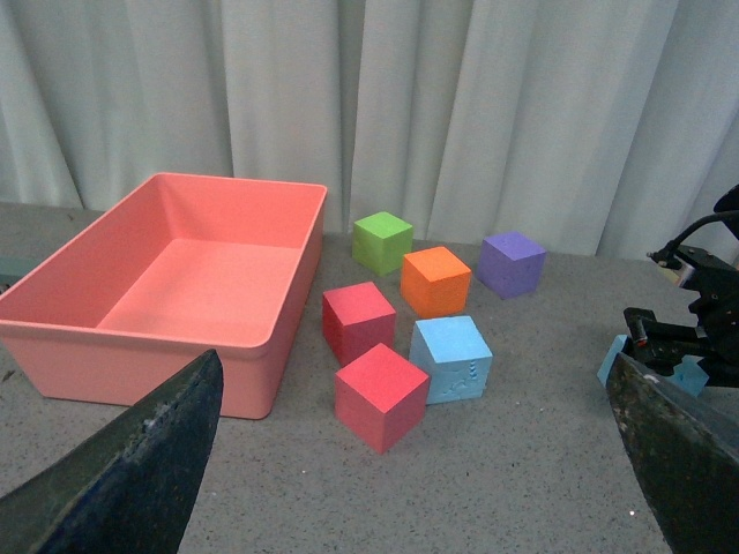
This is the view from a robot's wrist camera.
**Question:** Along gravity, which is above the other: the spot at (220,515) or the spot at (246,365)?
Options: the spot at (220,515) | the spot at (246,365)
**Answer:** the spot at (246,365)

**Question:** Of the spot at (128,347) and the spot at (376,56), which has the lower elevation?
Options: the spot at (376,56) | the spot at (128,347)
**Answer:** the spot at (128,347)

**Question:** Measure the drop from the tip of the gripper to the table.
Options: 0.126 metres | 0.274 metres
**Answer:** 0.274 metres

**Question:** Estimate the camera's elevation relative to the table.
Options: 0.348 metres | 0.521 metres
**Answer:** 0.348 metres

